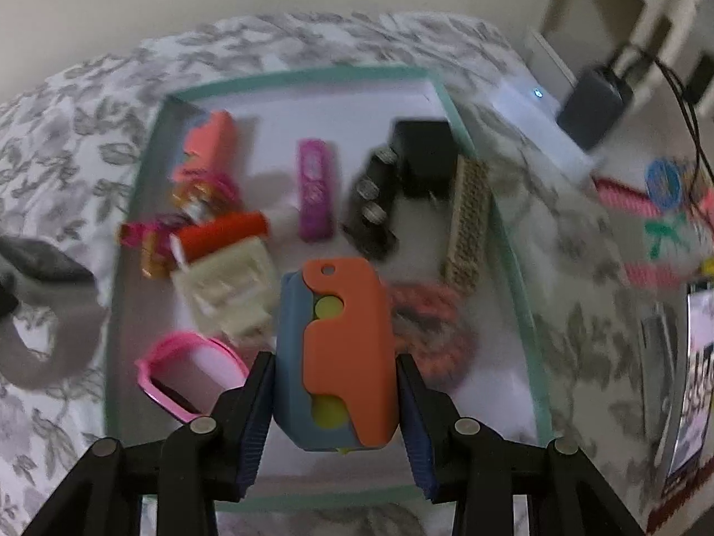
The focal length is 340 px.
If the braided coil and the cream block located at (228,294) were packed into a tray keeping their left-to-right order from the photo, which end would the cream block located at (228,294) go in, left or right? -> left
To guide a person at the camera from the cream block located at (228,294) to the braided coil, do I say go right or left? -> right
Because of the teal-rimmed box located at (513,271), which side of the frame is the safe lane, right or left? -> left
